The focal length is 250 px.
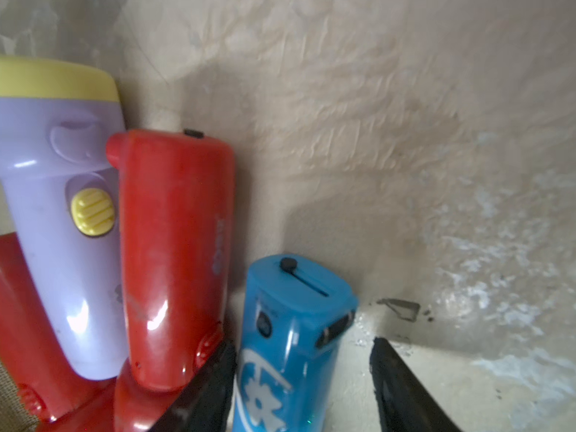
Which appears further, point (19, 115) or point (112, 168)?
point (112, 168)

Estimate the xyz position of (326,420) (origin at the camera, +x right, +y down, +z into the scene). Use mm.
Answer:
(20, 95, 122)

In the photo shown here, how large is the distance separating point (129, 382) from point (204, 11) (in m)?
0.132

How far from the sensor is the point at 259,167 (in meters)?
0.100

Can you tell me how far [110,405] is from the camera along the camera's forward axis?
137mm

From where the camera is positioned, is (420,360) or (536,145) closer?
(536,145)

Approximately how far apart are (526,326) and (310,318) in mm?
78

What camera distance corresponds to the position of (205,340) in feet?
0.316

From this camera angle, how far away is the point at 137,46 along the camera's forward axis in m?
0.104

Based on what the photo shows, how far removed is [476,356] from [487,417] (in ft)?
0.089

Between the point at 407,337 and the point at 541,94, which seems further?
the point at 407,337

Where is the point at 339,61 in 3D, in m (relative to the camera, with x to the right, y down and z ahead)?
(0.017, -0.047, 0.080)

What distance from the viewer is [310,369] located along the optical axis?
2.98 inches

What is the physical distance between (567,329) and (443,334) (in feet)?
0.125

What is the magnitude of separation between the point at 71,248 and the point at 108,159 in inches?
1.49

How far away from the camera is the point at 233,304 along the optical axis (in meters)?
0.123

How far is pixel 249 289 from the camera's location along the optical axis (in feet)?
0.277

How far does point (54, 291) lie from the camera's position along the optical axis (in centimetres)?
10.3

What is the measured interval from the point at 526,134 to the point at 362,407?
12.0 centimetres

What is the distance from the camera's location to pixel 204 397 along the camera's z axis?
0.228 ft

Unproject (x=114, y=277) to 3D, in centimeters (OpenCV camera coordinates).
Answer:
(-7.1, 2.3, 10.7)
